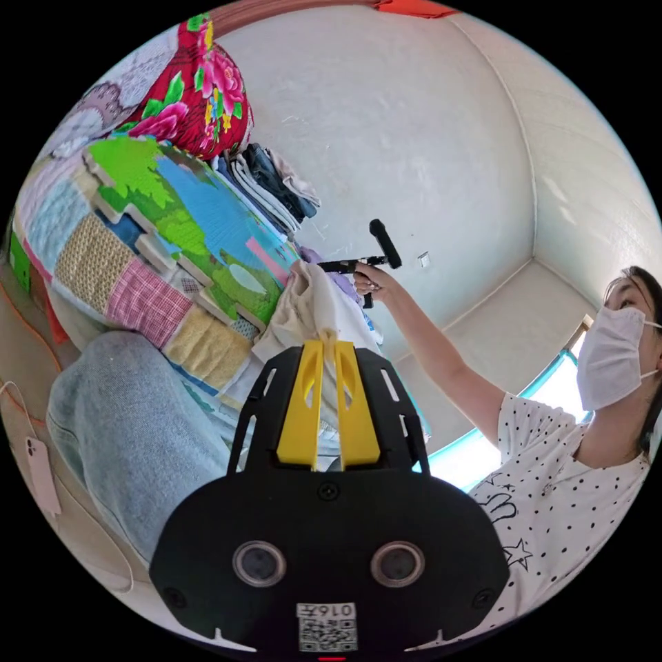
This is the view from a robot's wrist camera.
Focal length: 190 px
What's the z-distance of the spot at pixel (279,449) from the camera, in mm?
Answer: Approx. 62 millimetres.
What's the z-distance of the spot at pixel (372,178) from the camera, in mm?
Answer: Approx. 1088 millimetres.
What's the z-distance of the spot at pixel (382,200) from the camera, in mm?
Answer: Approx. 1216 millimetres.
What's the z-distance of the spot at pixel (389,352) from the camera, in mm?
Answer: Approx. 2480 millimetres.
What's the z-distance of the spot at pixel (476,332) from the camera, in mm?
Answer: Approx. 2161 millimetres.
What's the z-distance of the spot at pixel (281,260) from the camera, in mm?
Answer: Approx. 579 millimetres.
